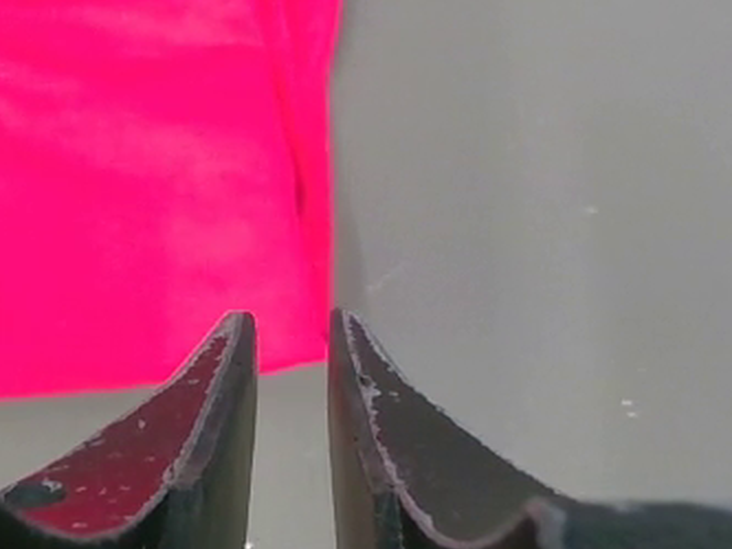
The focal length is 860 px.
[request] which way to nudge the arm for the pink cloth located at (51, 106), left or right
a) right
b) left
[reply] b
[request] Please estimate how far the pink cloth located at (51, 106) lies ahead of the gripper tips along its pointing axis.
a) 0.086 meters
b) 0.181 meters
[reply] b
